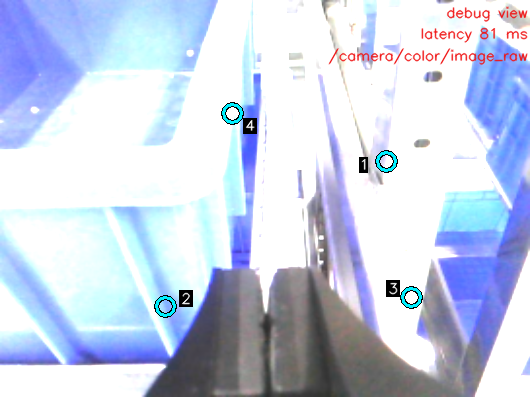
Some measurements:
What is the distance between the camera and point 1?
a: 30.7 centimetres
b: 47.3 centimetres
a
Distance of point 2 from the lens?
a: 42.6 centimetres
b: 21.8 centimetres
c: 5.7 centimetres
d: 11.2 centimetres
b
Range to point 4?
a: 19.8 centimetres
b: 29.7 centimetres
a
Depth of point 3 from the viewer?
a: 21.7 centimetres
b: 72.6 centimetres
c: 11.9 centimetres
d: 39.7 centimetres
d
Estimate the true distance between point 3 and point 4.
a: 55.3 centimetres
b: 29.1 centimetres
b
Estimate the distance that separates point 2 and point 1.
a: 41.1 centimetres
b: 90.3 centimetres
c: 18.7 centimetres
c
